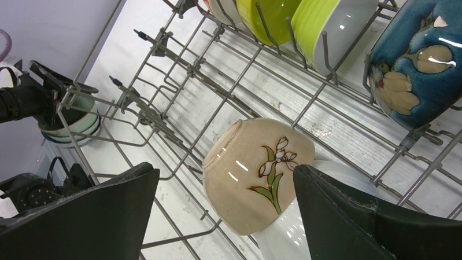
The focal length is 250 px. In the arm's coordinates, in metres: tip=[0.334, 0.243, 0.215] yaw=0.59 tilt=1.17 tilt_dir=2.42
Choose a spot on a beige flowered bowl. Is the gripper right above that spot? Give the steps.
Beige flowered bowl: pixel (254, 174)
Going straight down, the gripper lands at: (261, 175)
Gap right in the picture ≈ -0.005 m
Gap up in the picture ≈ 0.001 m
Picture right, in the arm's axes = (cos(yaw), sin(yaw)) = (cos(0.59), sin(0.59)) = (0.831, 0.556)
Picture up, in the arm's axes = (-sin(yaw), cos(yaw)) = (-0.556, 0.831)
Move = gap right · picture right + gap up · picture up = -0.005 · (0.831, 0.556) + 0.001 · (-0.556, 0.831) = (-0.005, -0.002) m
Goal = tip + move = (0.334, 0.243) + (-0.005, -0.002) = (0.329, 0.241) m
Distance to move = √((-0.005)² + (-0.002)²) = 0.005 m
Lined up (within 0.02 m)? 0.005 < 0.02, so yes
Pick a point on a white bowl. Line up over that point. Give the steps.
White bowl: pixel (287, 244)
Going straight down, the gripper lands at: (261, 175)
Gap right in the picture ≈ 0.012 m
Gap up in the picture ≈ -0.052 m
Picture right, in the arm's axes = (cos(yaw), sin(yaw)) = (cos(0.59), sin(0.59)) = (0.831, 0.556)
Picture up, in the arm's axes = (-sin(yaw), cos(yaw)) = (-0.556, 0.831)
Move = gap right · picture right + gap up · picture up = 0.012 · (0.831, 0.556) + (-0.052) · (-0.556, 0.831) = (0.039, -0.037) m
Goal = tip + move = (0.334, 0.243) + (0.039, -0.037) = (0.373, 0.206) m
Distance to move = √(0.039² + (-0.037)²) = 0.054 m
Lined up already (within 0.02 m)? 0.054 ≥ 0.02, so no
